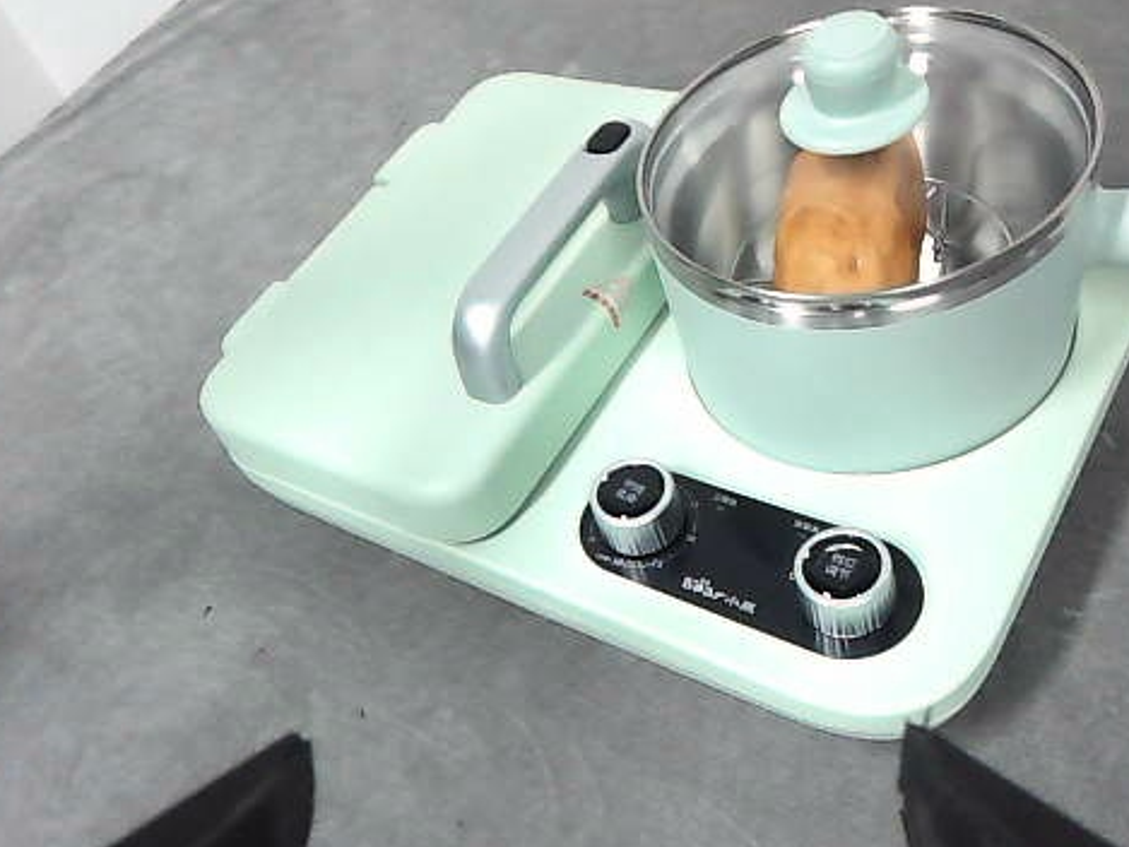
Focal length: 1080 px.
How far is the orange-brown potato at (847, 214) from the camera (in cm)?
38.2
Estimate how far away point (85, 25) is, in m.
1.406
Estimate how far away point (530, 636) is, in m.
0.471
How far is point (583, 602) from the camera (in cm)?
41.0
